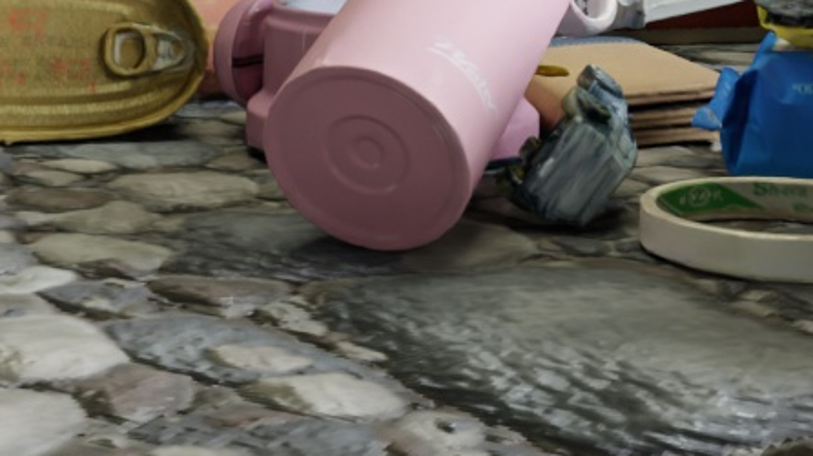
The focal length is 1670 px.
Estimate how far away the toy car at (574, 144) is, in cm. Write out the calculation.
Edges: (620, 86), (520, 210)
Physical size ≈ 5.4 cm
Apparent size = √((620 - 520)² + (210 - 86)²) = 159 px
Depth = focal length × physical size / apparent size = 1670 × 5.4 / 159 = 56.7 cm
